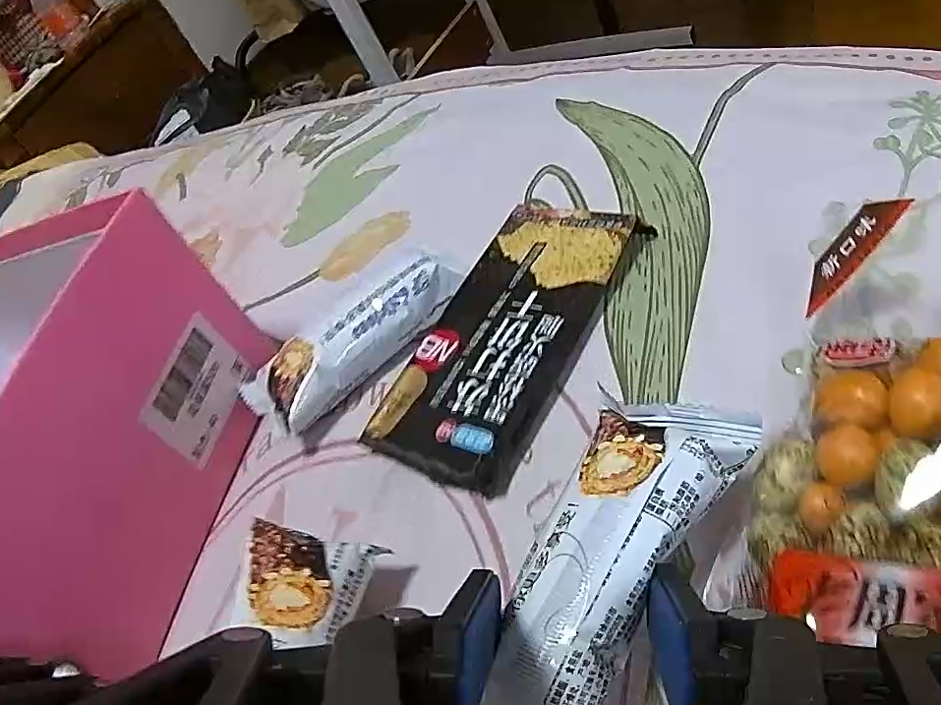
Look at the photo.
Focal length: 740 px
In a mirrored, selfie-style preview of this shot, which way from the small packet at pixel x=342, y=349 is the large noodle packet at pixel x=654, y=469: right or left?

left

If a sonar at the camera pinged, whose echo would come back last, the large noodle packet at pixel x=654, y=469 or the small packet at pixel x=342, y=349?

the small packet

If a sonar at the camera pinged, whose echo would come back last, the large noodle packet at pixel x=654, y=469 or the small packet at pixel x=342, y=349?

the small packet

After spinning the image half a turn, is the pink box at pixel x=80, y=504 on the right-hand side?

yes

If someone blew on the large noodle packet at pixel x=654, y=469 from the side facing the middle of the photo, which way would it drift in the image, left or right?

right

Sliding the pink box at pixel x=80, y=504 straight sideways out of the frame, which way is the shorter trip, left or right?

left

